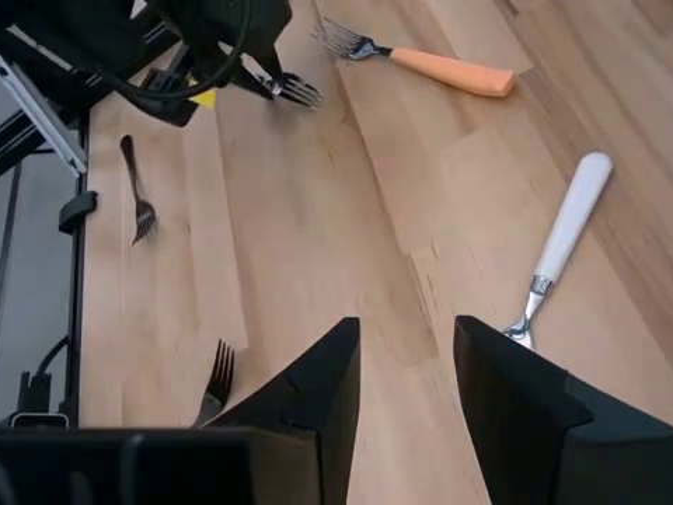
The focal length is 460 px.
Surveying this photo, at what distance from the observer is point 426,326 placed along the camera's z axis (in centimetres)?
28.6

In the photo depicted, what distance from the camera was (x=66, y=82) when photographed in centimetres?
59.4

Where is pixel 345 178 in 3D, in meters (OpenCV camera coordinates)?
(0.008, -0.058, 0.361)

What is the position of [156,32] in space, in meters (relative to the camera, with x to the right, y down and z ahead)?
(-0.215, -0.263, 0.560)

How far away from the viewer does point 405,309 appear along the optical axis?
297 mm

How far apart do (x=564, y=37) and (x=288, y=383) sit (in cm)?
33.6

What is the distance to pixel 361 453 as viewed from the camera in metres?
0.279

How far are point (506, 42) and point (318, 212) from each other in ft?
0.623

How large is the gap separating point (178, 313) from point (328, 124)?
20.8 cm

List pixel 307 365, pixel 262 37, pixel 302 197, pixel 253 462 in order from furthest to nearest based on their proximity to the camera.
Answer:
pixel 302 197, pixel 262 37, pixel 307 365, pixel 253 462

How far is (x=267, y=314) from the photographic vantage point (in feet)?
1.164

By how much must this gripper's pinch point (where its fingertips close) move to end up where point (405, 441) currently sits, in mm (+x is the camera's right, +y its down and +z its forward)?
(23, 93, 160)

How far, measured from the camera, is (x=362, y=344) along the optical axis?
0.305m

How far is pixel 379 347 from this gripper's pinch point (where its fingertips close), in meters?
0.195

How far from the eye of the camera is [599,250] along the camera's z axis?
0.249 meters

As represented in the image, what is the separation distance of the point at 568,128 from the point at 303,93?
235 mm

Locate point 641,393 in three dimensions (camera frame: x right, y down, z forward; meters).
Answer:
(0.153, 0.071, 0.217)

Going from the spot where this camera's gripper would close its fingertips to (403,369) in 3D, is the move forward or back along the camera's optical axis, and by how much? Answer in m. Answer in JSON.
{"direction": "forward", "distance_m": 0.176}

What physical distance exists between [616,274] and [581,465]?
22.5cm

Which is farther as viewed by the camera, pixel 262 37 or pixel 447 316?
pixel 262 37

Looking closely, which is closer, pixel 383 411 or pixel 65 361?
pixel 383 411

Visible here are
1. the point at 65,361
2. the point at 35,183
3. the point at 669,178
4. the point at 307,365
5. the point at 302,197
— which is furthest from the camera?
the point at 35,183

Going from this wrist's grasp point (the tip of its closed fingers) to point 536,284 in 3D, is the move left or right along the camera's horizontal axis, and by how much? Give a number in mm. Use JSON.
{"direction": "right", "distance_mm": 98}

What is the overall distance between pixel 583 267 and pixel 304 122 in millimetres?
261

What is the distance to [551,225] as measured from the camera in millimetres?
267

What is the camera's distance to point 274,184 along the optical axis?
1.311ft

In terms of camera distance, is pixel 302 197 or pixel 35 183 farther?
pixel 35 183
